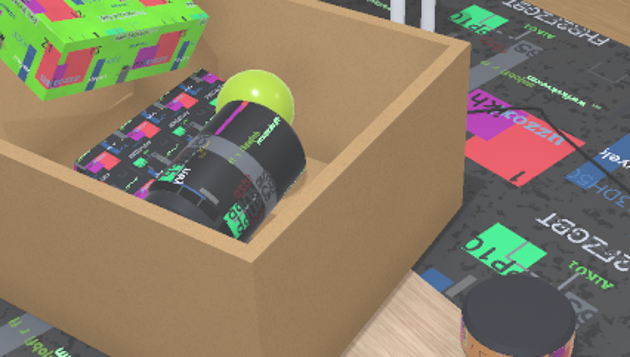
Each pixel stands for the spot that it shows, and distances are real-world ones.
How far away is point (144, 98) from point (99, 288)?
36.8cm

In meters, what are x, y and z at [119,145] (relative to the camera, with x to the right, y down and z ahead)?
(-0.170, -0.028, 0.876)

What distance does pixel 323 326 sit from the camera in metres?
0.74

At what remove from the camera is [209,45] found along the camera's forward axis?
0.97m

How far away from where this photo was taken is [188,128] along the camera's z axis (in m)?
0.90

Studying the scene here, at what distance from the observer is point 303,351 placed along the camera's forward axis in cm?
72.2

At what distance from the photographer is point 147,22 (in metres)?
0.87

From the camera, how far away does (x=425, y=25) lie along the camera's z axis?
1.11 metres

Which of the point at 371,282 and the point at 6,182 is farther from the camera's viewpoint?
the point at 371,282

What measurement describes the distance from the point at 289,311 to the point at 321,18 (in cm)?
29.5

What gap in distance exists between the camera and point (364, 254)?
2.491 feet

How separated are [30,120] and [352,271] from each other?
15.37 inches

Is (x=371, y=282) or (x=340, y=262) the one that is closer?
(x=340, y=262)

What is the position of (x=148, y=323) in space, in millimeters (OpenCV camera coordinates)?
(-119, 103, 728)

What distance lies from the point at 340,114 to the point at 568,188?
220 mm

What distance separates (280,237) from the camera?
63.7 centimetres
